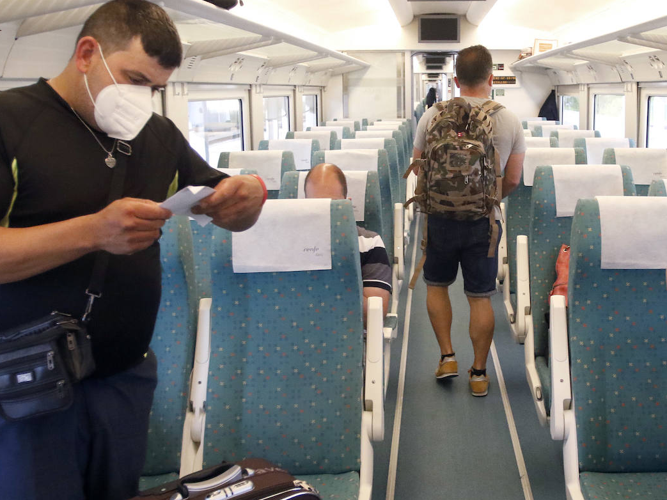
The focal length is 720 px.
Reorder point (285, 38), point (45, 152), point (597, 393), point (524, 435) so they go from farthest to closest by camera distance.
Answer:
point (285, 38), point (524, 435), point (597, 393), point (45, 152)

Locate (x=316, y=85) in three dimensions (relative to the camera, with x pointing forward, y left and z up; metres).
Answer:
(13.53, 0.31, 3.09)

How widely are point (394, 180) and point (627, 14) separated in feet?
14.0

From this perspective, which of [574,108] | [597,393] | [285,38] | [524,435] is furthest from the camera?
[574,108]

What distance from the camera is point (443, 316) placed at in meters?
4.16

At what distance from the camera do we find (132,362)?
172cm

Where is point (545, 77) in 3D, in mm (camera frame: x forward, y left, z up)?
(13995, -4144, 3385)

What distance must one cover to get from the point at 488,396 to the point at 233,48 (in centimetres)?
313

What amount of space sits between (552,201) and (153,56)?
7.66 ft

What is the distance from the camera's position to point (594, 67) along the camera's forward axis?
9.99 metres

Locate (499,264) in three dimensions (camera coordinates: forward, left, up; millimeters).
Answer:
(4944, -1147, -100)

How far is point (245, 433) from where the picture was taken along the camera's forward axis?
8.08 feet

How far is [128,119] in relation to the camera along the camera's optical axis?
1.62 m

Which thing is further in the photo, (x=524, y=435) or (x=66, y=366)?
(x=524, y=435)

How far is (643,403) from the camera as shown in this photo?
7.77 feet

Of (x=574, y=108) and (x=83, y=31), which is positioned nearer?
(x=83, y=31)

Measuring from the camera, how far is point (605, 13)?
9.31 meters

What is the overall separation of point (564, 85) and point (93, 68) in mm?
13090

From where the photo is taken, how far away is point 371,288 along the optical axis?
331cm

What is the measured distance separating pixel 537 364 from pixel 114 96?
7.59ft

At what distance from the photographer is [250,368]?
2.48 m

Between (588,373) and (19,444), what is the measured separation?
1725mm
